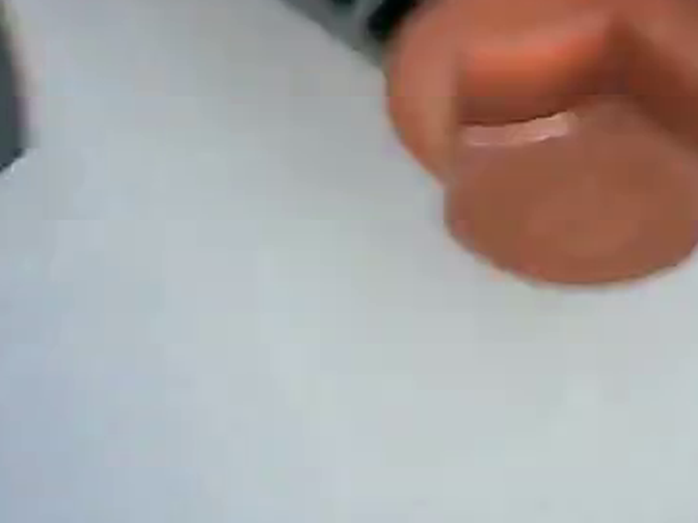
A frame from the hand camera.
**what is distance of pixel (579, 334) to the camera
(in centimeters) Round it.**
34 centimeters

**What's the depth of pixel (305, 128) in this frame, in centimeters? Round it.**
36 centimeters

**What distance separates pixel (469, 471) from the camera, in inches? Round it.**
12 inches

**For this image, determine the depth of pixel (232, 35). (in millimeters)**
369 millimeters

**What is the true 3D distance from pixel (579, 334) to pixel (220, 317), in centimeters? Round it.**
14 centimeters

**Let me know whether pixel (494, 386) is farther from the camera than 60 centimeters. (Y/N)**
N

